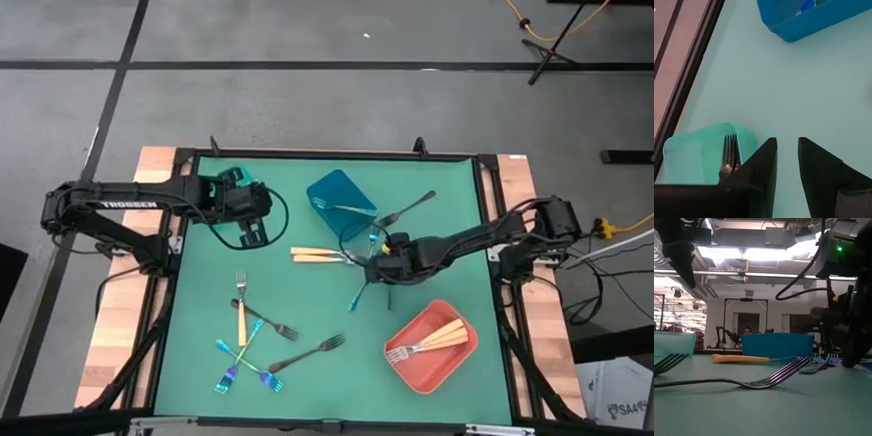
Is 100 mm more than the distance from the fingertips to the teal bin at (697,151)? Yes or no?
no
